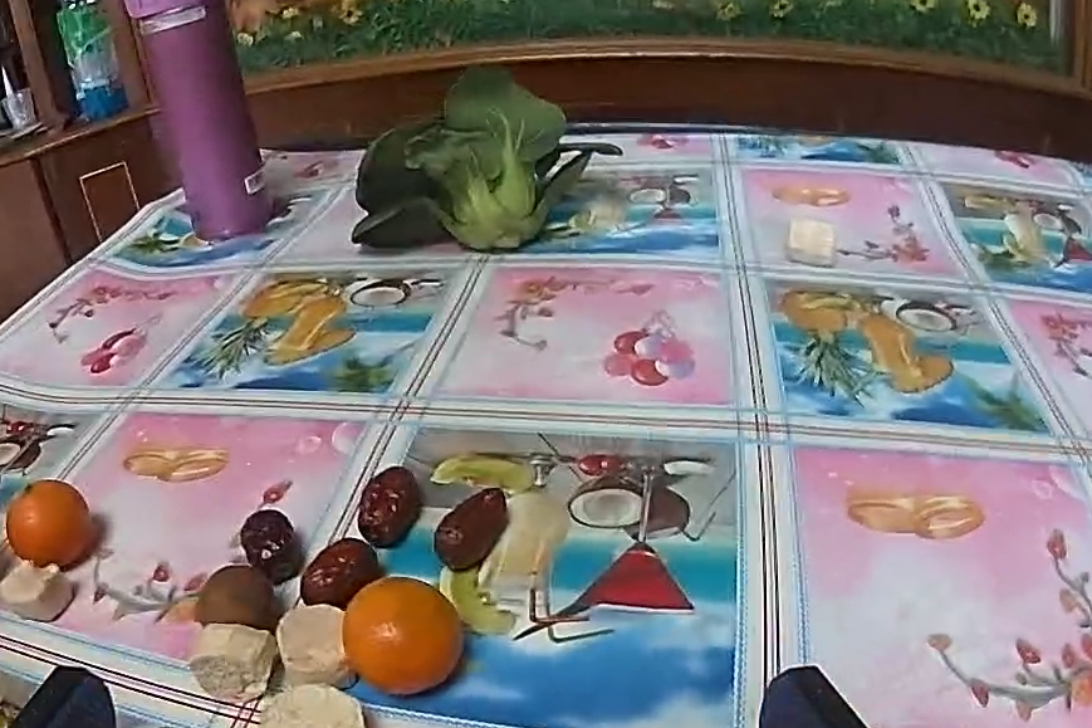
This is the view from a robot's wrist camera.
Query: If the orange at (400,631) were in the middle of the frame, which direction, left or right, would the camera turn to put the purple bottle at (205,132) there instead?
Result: Left.
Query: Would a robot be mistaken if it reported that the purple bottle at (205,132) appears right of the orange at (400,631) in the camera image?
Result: Yes.
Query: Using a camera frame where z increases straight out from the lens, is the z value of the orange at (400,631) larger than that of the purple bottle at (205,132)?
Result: No.
